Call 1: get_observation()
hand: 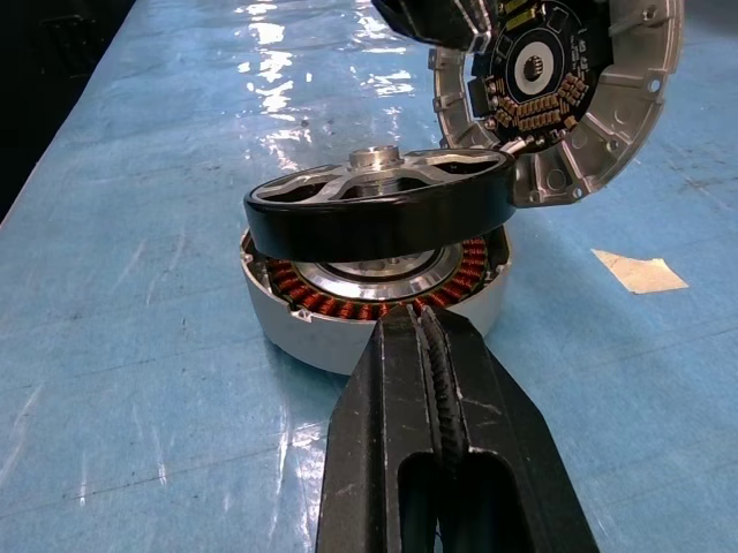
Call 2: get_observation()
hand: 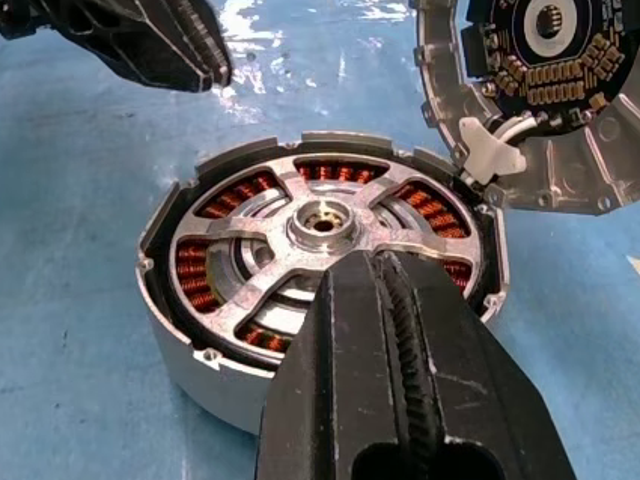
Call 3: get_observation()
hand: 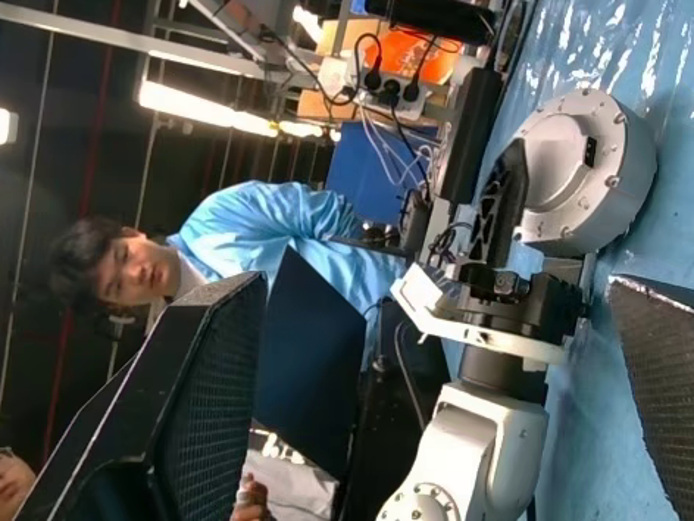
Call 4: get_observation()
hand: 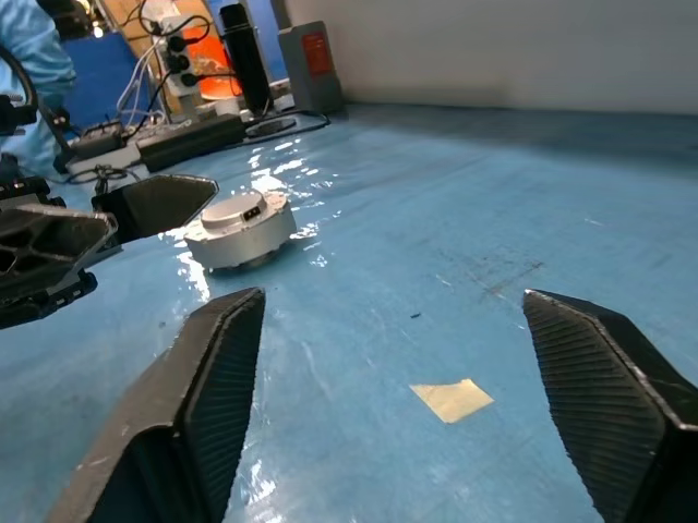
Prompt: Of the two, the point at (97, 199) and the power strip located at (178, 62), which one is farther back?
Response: the power strip located at (178, 62)

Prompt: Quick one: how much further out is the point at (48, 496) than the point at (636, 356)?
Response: 13.1 cm

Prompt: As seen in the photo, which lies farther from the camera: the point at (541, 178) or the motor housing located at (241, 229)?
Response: the point at (541, 178)

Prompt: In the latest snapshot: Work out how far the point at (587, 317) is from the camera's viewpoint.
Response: 7.9 cm

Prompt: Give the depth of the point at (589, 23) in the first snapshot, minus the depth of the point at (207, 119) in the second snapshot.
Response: -13.1 cm

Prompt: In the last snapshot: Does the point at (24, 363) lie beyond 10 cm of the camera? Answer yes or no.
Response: yes

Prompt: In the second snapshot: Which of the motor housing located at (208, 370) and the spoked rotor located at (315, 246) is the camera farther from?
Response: the spoked rotor

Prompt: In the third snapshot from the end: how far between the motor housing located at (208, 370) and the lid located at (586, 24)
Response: 11.4 cm

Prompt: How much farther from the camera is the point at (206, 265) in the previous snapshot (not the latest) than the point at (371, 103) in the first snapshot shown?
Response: 83.2 cm

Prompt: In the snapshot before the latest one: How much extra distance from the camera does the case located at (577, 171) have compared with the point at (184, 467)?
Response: 21.5 cm

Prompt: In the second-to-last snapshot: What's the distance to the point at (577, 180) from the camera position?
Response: 28.6 cm

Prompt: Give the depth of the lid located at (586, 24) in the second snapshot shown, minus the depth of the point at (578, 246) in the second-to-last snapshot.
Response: -16.8 cm

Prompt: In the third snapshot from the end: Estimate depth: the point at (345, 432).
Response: 6.1 cm

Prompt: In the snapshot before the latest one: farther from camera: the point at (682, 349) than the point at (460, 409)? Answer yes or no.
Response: no

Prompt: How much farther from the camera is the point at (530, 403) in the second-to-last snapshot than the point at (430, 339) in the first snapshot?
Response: 22.7 cm

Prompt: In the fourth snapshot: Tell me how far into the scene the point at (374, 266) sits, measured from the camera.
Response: 31.6 cm

